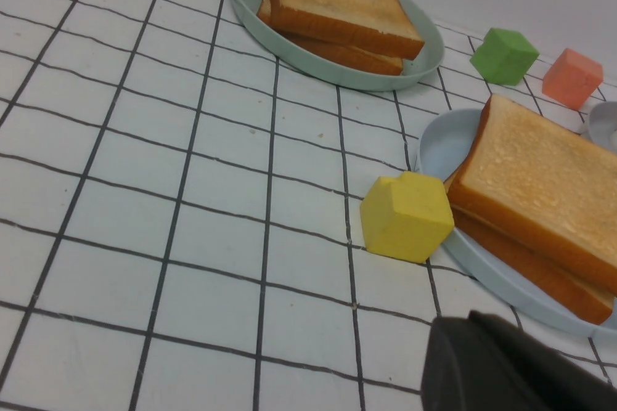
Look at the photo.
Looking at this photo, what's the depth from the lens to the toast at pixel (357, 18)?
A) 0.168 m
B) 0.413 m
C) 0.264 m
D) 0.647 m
B
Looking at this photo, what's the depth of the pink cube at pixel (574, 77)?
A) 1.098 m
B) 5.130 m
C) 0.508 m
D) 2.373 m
C
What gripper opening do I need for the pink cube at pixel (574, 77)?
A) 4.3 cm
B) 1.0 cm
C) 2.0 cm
A
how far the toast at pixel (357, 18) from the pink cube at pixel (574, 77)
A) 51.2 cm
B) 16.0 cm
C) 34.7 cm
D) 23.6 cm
D
